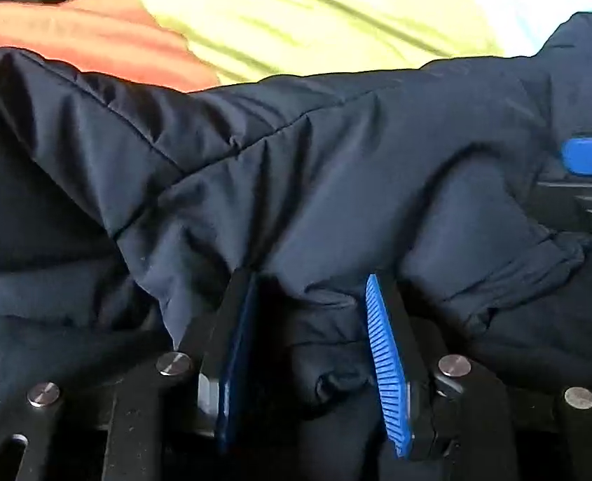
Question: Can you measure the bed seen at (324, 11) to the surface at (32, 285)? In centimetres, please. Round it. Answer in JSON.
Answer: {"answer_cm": 19}

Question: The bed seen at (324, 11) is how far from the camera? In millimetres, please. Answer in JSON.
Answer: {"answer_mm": 203}

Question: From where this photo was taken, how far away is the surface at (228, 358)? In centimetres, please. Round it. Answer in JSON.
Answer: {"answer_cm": 8}

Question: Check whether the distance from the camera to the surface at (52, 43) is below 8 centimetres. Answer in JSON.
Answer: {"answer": false}

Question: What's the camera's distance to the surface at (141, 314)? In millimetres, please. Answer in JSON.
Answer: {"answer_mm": 127}

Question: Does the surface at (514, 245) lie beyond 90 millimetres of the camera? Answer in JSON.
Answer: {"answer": true}

